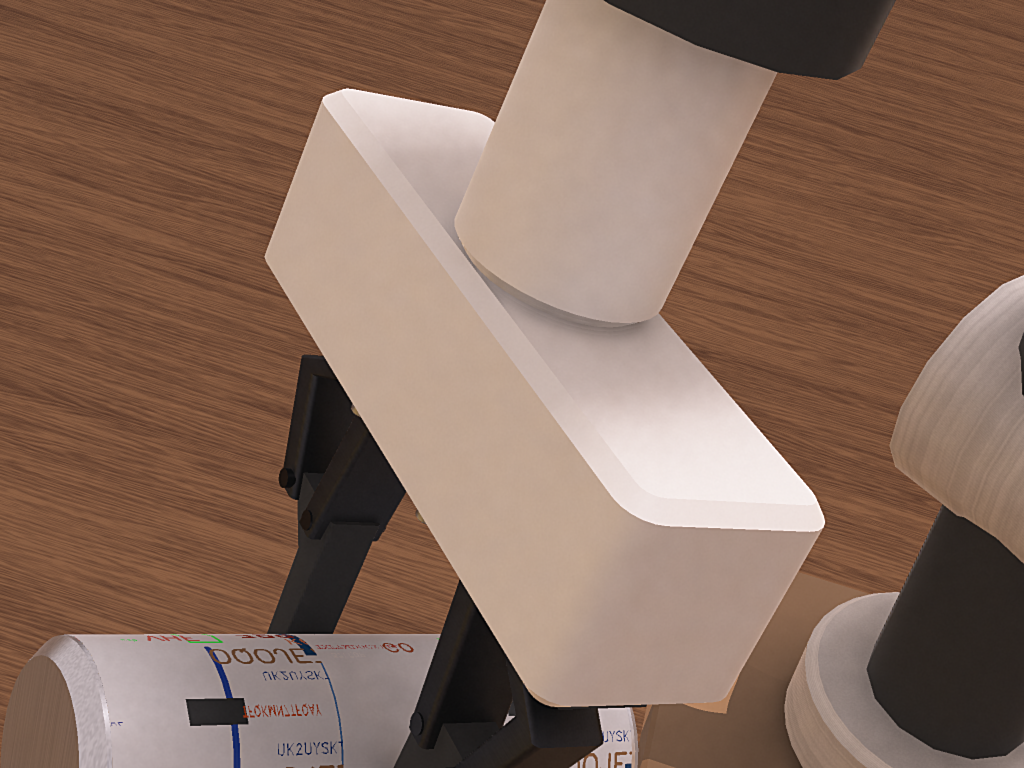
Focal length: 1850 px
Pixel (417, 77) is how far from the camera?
~91.2 in

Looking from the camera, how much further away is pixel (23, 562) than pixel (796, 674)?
~31.7 in

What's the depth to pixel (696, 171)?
~12.6 in

